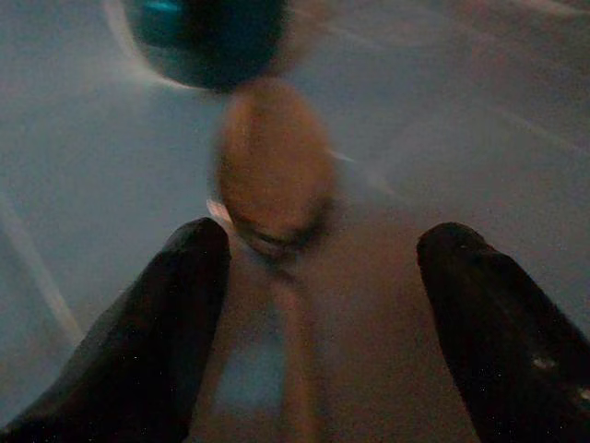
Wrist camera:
[request] Estimate the distance from the camera to point [100, 172].
[reply] 5 inches
[request] As seen in the photo, which lies farther from the camera: point [331, 190] or point [64, 229]?
[reply] Point [331, 190]
[request] Let me know the depth of point [260, 272].
[reply] 4 inches
[request] Compute the norm of the vector from point [100, 172] to point [64, 229].
[reply] 1 inch
[request] depth from camera for point [151, 161]
[reply] 5 inches
[request] Point [260, 272] to point [194, 59], how far?
[reply] 4 inches
[request] What's the z-distance of point [194, 59] from the camera?
[reply] 6 inches
[request] How far is point [502, 275] from me, looking through this camera?
[reply] 3 inches
